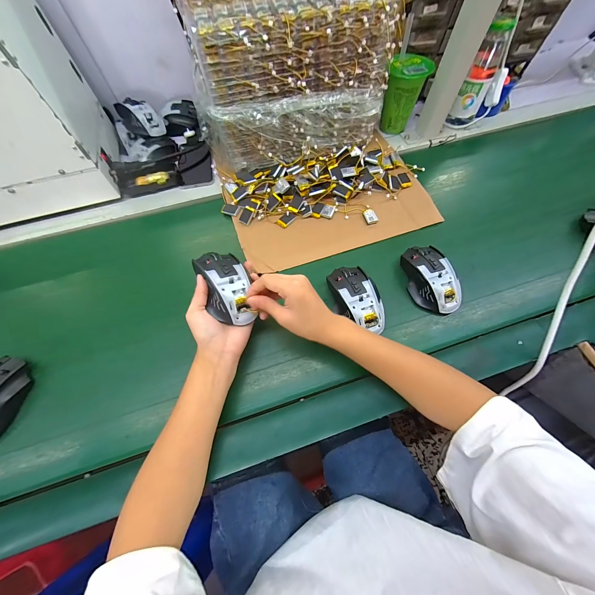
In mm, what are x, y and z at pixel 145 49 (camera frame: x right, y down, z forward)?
(-314, -511, 532)

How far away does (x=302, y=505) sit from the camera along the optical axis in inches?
18.33

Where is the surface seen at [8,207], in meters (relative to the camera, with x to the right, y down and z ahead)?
(-0.510, -0.159, 0.456)

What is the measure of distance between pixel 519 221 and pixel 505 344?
29.3 centimetres

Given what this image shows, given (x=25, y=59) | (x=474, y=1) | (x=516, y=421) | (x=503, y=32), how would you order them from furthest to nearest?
(x=503, y=32) > (x=474, y=1) > (x=25, y=59) > (x=516, y=421)

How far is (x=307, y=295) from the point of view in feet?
0.981

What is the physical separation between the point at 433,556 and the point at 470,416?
0.135m

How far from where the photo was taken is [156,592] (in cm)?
21.6

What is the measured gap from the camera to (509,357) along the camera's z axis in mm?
359

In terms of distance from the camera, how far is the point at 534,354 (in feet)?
1.176

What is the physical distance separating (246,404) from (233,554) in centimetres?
23.3

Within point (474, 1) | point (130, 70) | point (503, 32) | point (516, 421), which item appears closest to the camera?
point (516, 421)

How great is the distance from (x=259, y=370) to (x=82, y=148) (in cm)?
45.5

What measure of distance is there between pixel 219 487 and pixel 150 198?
53.2 centimetres

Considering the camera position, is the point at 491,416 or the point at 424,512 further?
the point at 424,512

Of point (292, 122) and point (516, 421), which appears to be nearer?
point (516, 421)

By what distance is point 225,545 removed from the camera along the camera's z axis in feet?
1.239

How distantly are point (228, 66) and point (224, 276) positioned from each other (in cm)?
32.0

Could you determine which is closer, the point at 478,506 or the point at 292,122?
the point at 478,506

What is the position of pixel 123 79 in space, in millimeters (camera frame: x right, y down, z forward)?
(-372, -467, 553)

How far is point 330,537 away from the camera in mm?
337

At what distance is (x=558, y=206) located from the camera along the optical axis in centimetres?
48.8

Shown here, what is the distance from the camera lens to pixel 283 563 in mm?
336
